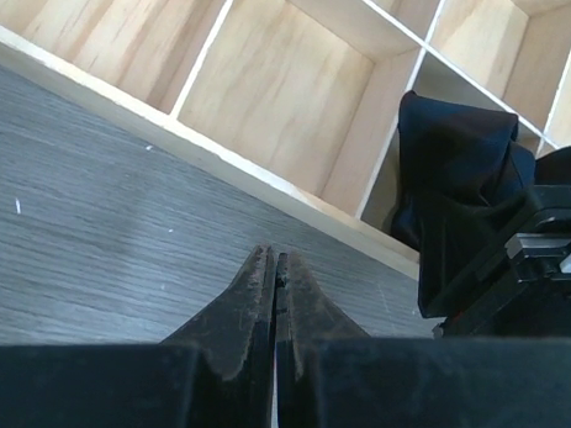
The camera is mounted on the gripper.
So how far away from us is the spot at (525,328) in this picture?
Roughly 0.216 m
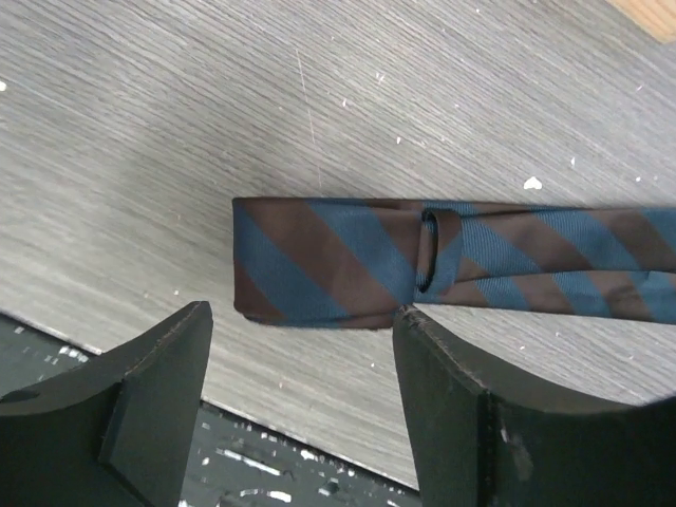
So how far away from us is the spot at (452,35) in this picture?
Roughly 0.242 m
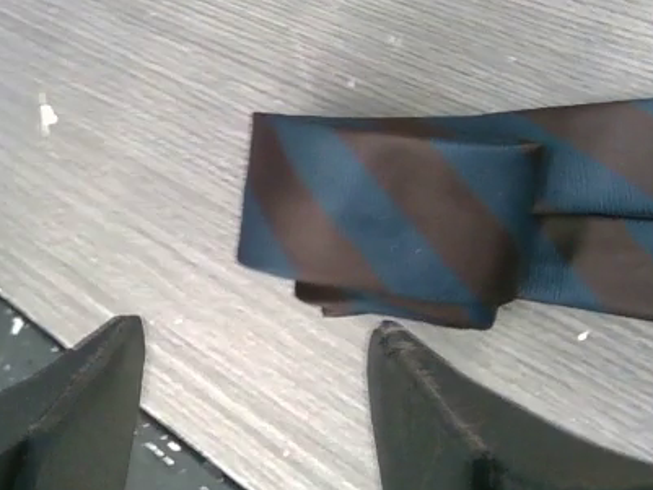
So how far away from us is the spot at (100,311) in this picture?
Roughly 0.336 m
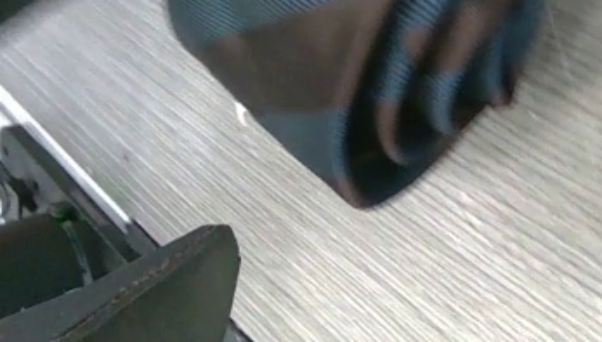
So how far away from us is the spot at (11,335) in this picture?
Roughly 0.101 m
